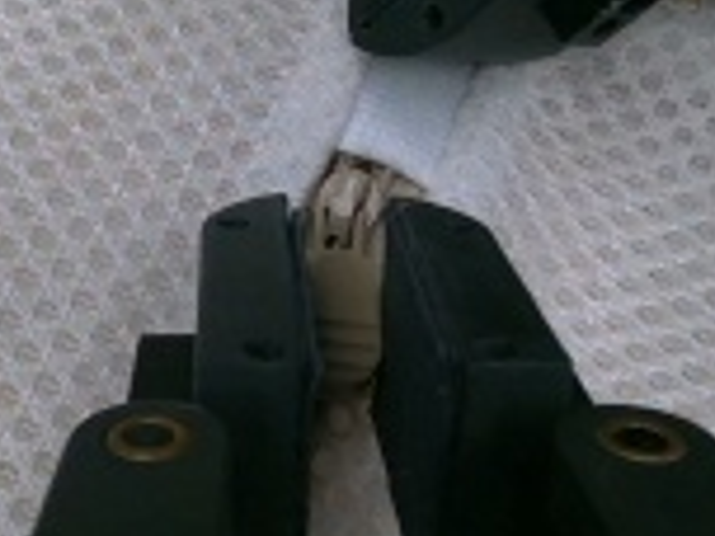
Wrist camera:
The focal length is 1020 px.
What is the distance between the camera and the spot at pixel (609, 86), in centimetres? About 13.3 cm from the camera.
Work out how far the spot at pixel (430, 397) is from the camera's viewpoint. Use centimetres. Estimated at 8.0 cm.
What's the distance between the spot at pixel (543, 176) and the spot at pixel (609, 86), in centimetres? 1.5 cm
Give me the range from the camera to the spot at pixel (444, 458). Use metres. The spot at pixel (444, 458) sits about 0.076 m away.
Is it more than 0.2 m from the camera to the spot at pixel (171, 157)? No.
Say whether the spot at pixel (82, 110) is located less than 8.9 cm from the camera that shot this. No.
